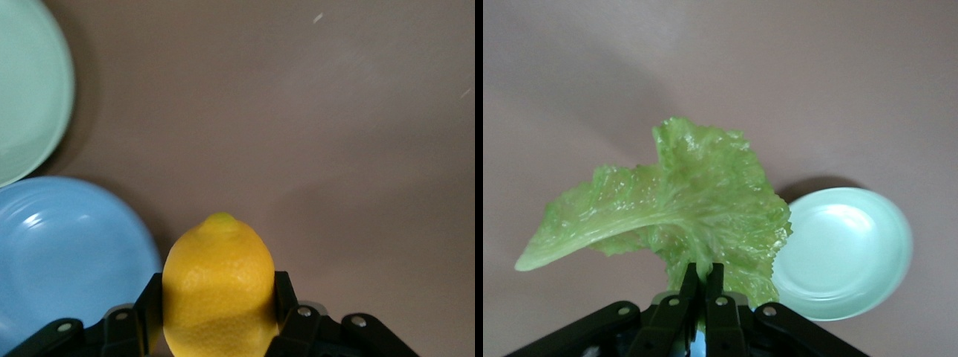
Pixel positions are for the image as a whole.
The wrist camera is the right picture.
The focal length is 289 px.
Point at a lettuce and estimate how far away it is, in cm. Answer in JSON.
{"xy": [677, 211], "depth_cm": 15.5}
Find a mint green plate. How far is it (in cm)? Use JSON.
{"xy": [844, 253], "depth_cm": 39.4}
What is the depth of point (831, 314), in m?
0.406
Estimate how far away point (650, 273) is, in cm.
40.8
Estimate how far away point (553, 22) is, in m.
0.316
